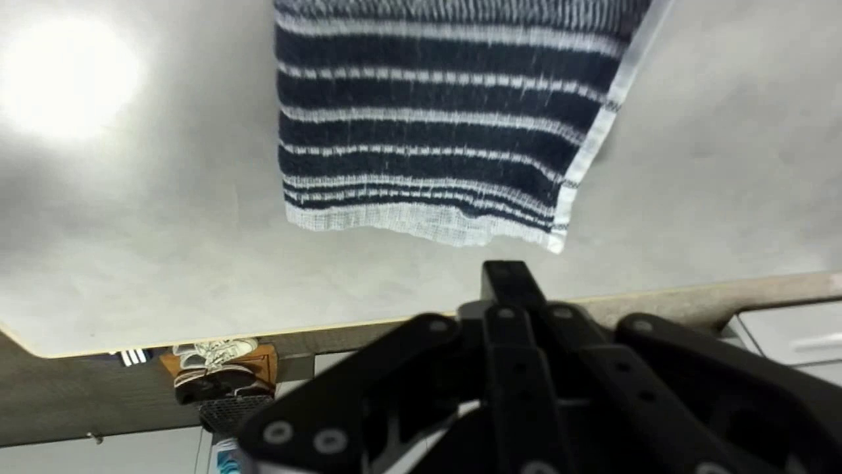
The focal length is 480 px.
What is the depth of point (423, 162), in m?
0.244
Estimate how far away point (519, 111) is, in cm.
22.6
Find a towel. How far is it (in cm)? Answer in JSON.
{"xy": [451, 97], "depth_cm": 21.7}
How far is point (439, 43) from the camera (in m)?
0.197
